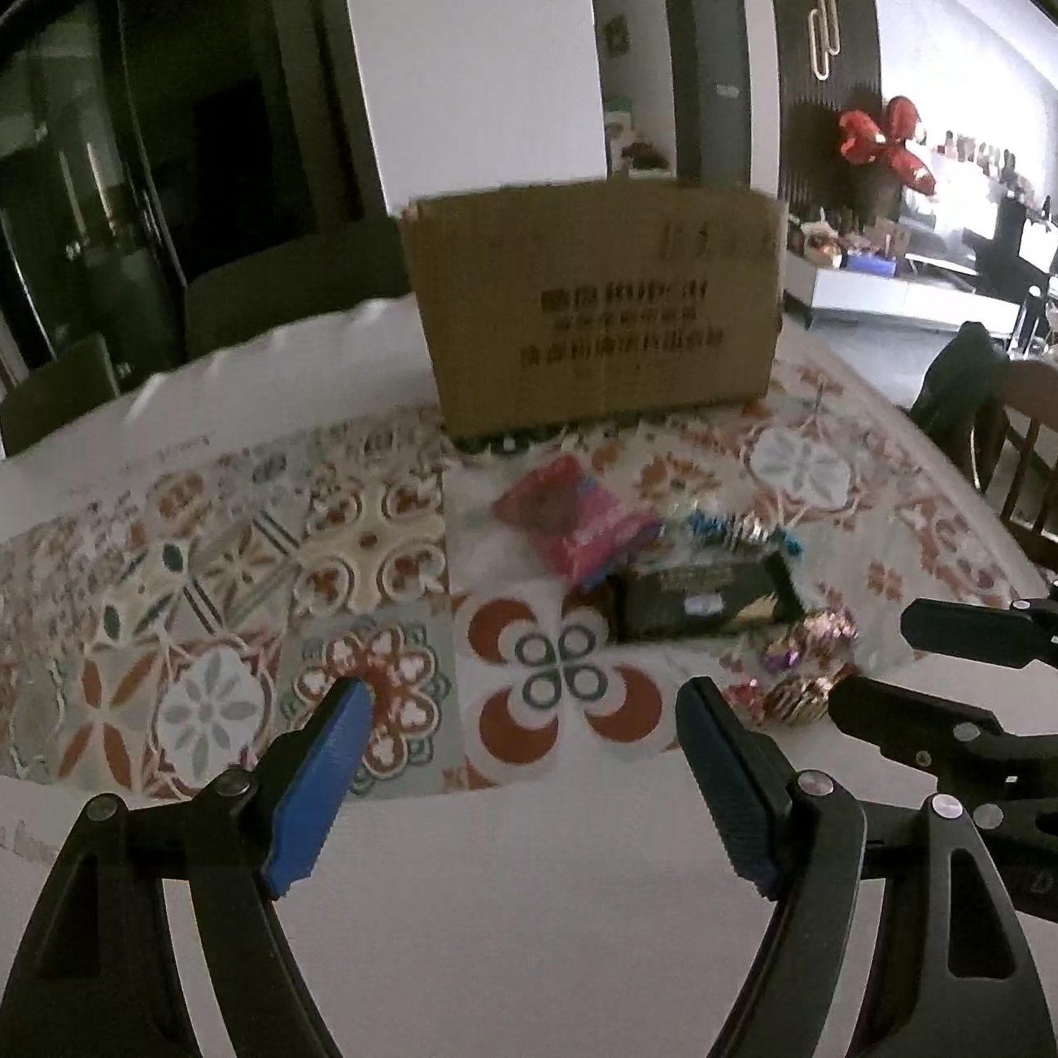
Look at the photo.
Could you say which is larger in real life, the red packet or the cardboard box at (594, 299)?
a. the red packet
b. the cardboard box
b. the cardboard box
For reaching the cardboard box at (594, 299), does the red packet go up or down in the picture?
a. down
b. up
b. up
